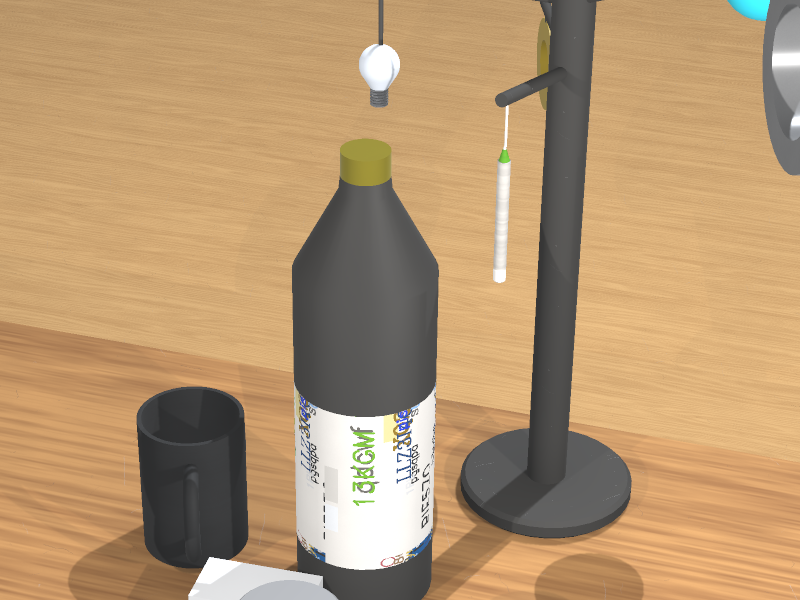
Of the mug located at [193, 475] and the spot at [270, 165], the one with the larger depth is the spot at [270, 165].
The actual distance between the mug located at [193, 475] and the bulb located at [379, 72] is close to 28 cm.
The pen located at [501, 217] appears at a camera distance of 119 cm.
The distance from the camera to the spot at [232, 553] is 131 cm.
